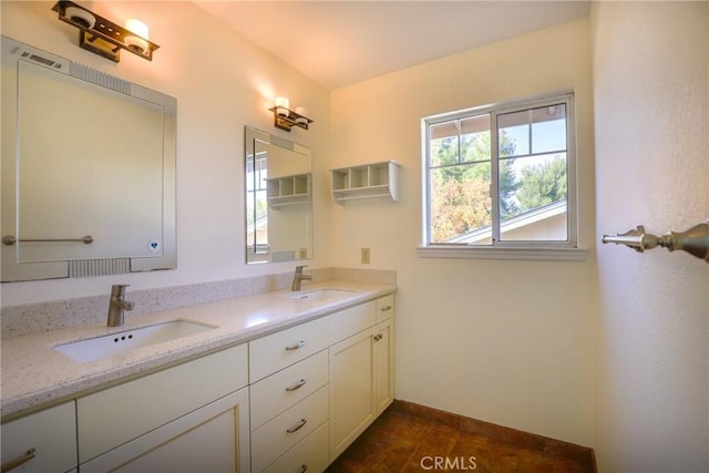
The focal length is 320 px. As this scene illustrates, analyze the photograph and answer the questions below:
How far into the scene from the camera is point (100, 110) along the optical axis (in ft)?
4.23

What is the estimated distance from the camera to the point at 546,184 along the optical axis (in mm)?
1920

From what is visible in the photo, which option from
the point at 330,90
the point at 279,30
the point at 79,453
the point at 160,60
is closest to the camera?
the point at 79,453

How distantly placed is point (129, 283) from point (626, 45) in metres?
1.96

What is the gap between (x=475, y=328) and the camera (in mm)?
2051

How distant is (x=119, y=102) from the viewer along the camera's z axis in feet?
4.41

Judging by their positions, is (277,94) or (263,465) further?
(277,94)

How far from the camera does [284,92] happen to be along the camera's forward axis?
2.21 metres

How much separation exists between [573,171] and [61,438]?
2.37 meters

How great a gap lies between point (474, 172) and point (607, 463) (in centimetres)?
161

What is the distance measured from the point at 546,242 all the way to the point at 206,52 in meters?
2.19

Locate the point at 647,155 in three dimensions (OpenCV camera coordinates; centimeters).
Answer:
(71, -20, 78)

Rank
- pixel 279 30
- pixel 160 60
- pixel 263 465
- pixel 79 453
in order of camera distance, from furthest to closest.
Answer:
pixel 279 30
pixel 160 60
pixel 263 465
pixel 79 453

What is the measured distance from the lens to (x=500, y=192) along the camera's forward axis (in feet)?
6.74

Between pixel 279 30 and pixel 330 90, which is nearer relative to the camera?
pixel 279 30

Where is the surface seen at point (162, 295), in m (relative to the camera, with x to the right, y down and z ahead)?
(-0.88, 0.27, 1.47)

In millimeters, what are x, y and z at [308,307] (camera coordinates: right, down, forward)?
(-223, 343, 1554)

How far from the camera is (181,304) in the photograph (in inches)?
60.7

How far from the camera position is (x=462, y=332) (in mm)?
2094

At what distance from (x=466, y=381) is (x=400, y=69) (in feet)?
7.23

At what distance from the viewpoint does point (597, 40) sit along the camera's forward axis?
1.48 m

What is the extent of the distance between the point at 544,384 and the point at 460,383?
1.59 ft

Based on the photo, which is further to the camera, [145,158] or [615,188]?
[145,158]
